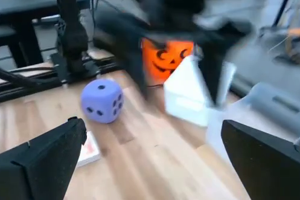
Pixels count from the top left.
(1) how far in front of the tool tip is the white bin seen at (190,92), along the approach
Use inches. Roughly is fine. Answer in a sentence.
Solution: That'd be 13 in.
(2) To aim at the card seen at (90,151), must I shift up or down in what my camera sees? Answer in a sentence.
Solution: It has to go down to point at the card seen at (90,151).
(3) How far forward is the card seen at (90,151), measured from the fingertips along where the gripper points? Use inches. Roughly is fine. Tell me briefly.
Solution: Around 9 in to go.
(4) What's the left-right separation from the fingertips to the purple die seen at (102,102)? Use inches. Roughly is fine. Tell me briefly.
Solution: Close to 3 in left.
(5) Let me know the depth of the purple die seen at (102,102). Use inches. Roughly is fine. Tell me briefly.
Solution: Looks like 17 in.
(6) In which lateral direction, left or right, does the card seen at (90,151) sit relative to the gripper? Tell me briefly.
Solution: The card seen at (90,151)? left.
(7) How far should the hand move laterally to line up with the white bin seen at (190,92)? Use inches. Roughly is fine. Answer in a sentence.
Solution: It's 4 in right.
